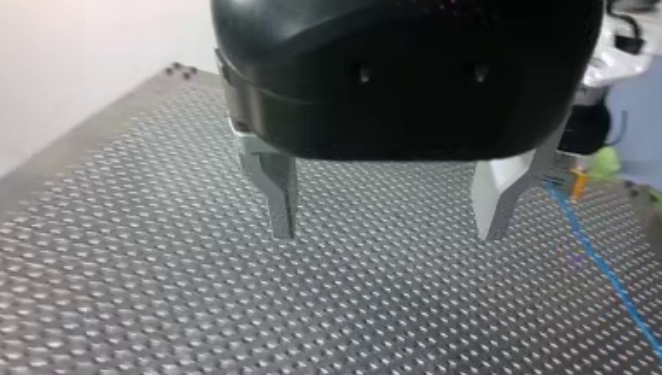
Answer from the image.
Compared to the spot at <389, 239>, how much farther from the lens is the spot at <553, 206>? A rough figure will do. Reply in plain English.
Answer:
The depth of the spot at <553, 206> exceeds that of the spot at <389, 239> by 5 in.
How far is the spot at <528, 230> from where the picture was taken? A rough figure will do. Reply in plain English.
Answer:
From the viewpoint of this photo, the spot at <528, 230> is 26 in away.
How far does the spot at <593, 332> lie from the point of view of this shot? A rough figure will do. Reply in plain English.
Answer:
The camera depth at the spot at <593, 332> is 21 in.
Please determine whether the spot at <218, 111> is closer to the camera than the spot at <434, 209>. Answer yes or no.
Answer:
no
